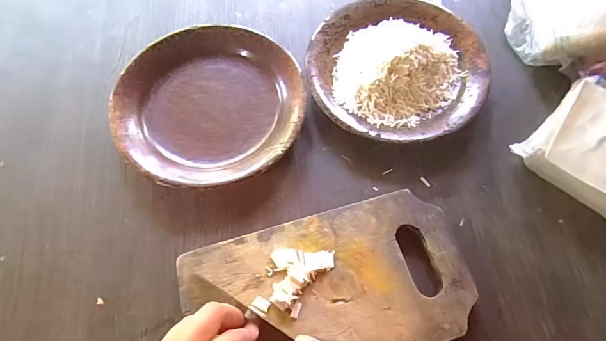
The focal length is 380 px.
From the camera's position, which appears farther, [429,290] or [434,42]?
[434,42]

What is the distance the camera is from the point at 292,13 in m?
0.464

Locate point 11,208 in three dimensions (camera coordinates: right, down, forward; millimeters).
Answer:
(-281, 37, 381)

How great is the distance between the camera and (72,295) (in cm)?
34.0

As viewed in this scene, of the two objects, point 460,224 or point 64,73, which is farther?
point 64,73

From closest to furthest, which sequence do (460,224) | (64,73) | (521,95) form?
(460,224) → (521,95) → (64,73)

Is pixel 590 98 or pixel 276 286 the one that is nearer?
pixel 276 286

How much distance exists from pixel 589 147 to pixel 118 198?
44.5 cm

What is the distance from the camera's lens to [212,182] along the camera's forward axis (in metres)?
0.353

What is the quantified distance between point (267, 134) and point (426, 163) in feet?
0.534

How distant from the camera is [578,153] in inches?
13.14

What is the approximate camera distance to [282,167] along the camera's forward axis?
384 mm

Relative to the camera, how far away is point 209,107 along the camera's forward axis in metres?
0.407

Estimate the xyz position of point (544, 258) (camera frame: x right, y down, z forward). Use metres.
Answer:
(0.219, 0.080, 0.332)

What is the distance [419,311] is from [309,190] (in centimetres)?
14.7

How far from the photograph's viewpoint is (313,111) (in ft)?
1.318

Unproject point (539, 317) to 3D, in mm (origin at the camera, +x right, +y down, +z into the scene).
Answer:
(205, 127, 315)

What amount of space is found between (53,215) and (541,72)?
1.736 feet

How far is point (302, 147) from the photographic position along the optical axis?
1.281 feet

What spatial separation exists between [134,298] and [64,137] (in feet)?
0.628

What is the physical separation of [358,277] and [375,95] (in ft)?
0.590

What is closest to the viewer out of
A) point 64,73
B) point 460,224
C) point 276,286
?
point 276,286

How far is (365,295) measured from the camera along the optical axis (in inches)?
12.19
